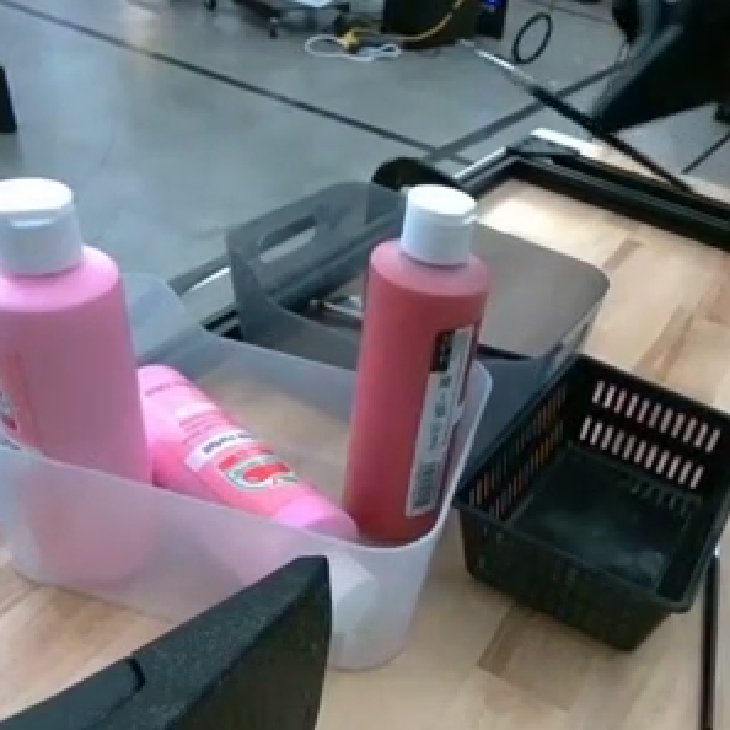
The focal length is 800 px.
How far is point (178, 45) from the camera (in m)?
3.79
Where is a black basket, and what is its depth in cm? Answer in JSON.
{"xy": [598, 492], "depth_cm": 44.8}
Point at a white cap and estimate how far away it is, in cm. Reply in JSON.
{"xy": [23, 205], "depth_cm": 24.8}
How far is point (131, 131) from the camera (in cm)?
298.9
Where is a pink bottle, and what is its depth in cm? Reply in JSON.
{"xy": [428, 283], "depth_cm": 30.7}
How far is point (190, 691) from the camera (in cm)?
6.8
